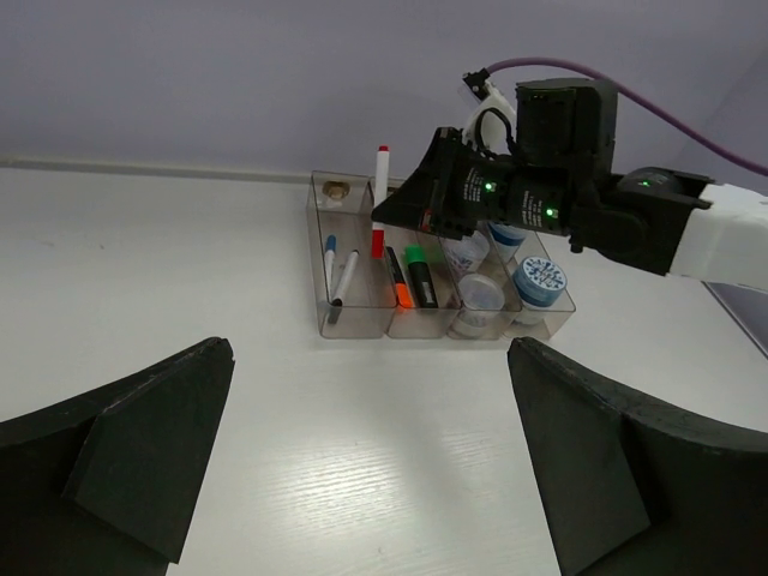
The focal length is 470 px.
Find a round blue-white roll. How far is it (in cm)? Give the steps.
Pixel: (540, 281)
Endpoints: (518, 266), (557, 297)
Span in the image = √((557 − 518)² + (297 − 266)²) = 50 px
Real span ≈ 6.0 cm
Distance from the camera = focal length × real span / span in the image = 470 × 6.0 / 50 = 56.4 cm
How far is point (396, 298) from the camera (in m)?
0.554
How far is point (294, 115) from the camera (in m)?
0.664
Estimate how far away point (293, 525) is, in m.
0.397
